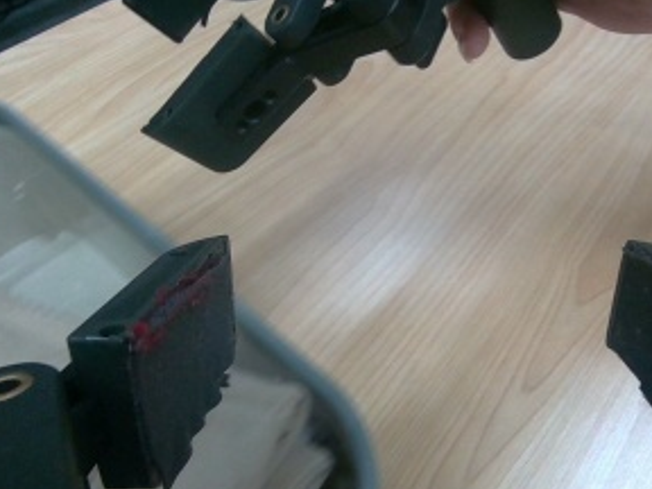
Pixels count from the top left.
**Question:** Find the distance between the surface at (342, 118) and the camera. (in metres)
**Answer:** It's roughly 0.347 m from the lens.

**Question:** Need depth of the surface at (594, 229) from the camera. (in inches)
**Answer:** The camera is 10.6 in from the surface at (594, 229).

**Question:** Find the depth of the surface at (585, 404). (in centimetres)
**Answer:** The surface at (585, 404) sits about 21.5 cm away.

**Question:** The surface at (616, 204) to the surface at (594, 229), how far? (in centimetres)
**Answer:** Roughly 2.7 cm in a straight line.

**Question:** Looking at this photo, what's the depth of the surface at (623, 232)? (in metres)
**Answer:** Looks like 0.267 m.

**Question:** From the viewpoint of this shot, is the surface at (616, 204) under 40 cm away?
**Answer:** yes

